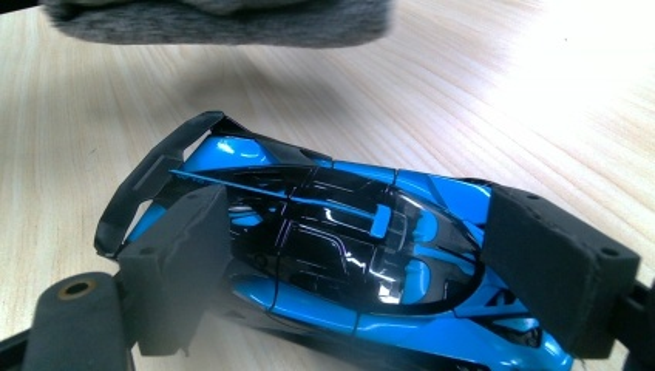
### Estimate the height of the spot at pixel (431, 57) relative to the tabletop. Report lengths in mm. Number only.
0

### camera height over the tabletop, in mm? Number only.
115

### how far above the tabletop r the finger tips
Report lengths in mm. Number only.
23

